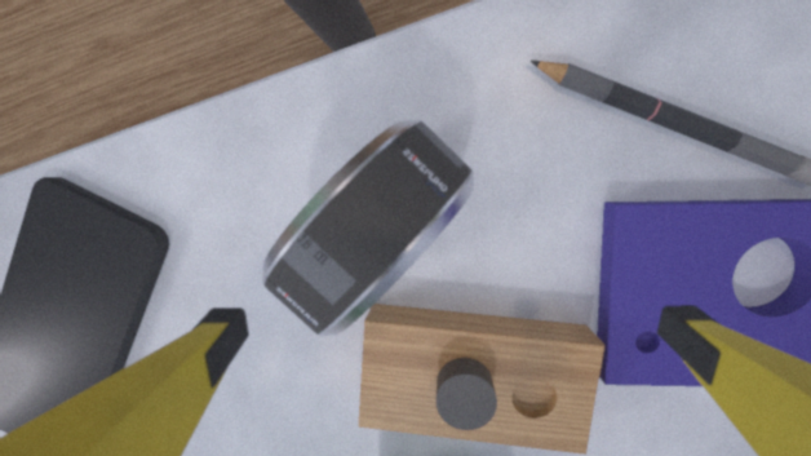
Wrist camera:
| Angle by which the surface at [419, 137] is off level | 63° |
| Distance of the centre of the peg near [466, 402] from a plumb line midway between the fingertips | 2.4 inches |
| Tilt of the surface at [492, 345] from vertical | 90° |
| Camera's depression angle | 80° |
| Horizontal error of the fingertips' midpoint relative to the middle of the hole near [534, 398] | 3.0 inches |
